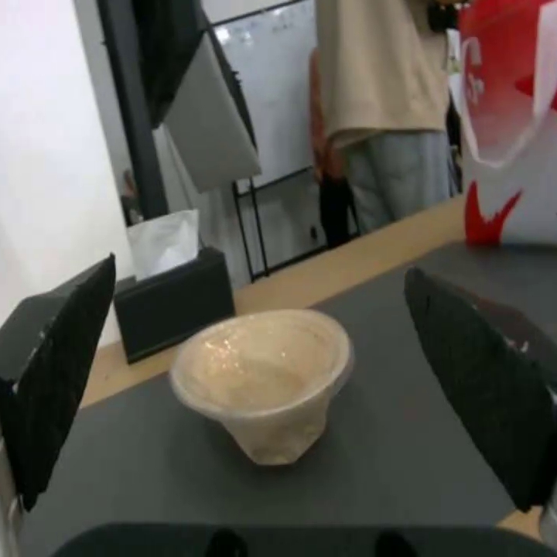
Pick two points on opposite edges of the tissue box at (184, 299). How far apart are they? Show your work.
Real size ≈ 19.7 cm
Edges: (119, 324), (229, 282)
Size in the image = sqrt((229 - 119)^2 + (324 - 282)^2) = 118 px
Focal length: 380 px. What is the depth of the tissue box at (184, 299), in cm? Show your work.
Depth = focal length * real size / size in the image = 380 * 19.7 / 118 = 63.4 cm
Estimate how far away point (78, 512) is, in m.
0.361
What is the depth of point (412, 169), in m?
1.163
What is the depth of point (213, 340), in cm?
43.7
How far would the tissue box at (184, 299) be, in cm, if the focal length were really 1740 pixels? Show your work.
Depth = focal length * real size / size in the image = 1740 * 19.7 / 118 = 290.5 cm
